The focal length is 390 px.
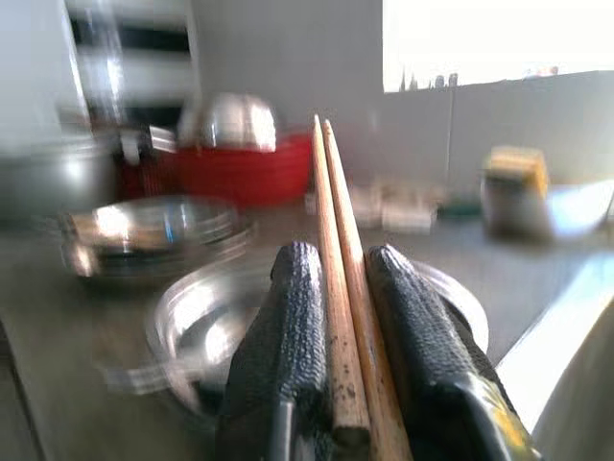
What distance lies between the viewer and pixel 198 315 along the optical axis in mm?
248

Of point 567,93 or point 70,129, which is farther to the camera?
point 70,129

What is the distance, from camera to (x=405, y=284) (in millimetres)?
75

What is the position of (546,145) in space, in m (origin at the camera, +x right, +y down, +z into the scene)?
(0.319, -0.107, 0.523)

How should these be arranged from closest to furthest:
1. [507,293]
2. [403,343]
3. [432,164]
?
[403,343] < [507,293] < [432,164]

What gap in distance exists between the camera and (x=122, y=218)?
0.430 metres

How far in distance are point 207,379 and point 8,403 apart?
135mm

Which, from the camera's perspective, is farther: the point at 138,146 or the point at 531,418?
the point at 138,146

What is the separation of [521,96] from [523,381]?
1.472 feet

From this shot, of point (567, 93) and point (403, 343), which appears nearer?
point (403, 343)

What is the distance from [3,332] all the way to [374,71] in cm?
65.4

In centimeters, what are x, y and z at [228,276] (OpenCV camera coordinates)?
(-5.7, 3.6, 27.5)

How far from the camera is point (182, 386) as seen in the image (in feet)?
0.602

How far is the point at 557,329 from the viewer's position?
0.271 metres

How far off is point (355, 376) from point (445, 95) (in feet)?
2.094

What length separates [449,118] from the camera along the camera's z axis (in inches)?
24.44

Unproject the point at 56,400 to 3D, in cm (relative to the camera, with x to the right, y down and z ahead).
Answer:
(-14.4, 9.9, 22.0)

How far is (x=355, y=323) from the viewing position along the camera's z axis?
0.250ft

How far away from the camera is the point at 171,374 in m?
0.190

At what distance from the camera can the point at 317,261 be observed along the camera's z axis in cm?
9.1

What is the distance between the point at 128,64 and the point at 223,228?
775mm

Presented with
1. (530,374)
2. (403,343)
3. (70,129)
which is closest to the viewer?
(403,343)
